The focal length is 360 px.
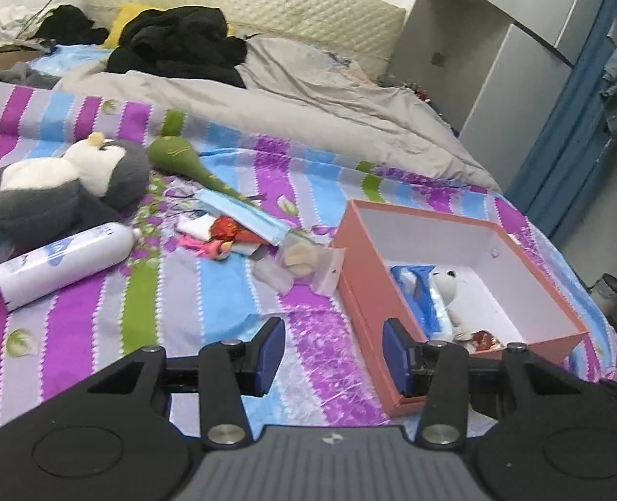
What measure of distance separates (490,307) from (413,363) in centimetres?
61.4

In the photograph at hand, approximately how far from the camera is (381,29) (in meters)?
1.844

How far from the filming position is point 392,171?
91.9 cm

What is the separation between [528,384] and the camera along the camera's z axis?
0.232ft

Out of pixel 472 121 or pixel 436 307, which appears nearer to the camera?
pixel 436 307

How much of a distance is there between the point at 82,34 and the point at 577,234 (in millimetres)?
3235

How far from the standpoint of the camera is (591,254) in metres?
1.935

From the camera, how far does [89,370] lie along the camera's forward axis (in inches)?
12.92

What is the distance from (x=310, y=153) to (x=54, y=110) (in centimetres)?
61.7

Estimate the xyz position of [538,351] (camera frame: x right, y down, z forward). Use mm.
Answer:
(308, 140, 406)

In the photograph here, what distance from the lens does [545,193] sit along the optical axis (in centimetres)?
213.7

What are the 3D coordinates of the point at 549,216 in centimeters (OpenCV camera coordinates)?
(165.5, -23.3, 210.5)

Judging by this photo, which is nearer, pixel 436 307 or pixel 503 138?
pixel 436 307

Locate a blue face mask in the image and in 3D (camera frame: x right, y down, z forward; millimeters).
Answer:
[243, 214], at (-107, -59, 592)

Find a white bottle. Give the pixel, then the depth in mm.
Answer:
[66, 265], 391 mm

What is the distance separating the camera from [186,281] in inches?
19.18

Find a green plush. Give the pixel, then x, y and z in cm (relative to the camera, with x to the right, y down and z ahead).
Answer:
[180,158], at (-25.1, -17.7, 66.4)

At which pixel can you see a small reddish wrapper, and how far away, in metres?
[485, 339], 0.513 metres

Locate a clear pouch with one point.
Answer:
(309, 265)

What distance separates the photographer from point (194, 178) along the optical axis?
664 millimetres

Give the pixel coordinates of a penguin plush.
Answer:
(59, 192)

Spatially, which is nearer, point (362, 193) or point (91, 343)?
point (91, 343)

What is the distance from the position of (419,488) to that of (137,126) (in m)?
0.809
